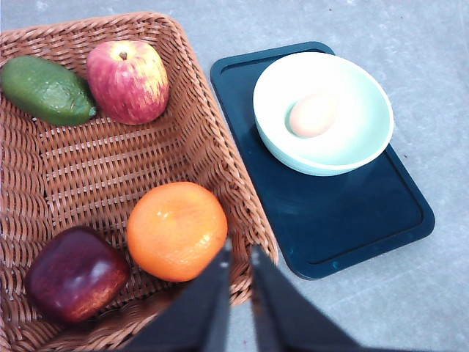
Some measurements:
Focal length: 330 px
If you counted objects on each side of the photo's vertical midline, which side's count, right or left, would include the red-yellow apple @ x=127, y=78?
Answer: left
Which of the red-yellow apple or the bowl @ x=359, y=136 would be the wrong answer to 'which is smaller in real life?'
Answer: the bowl
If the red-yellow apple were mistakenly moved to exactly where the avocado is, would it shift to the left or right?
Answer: left
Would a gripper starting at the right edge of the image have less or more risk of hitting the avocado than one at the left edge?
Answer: less
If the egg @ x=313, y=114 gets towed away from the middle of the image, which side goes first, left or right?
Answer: right
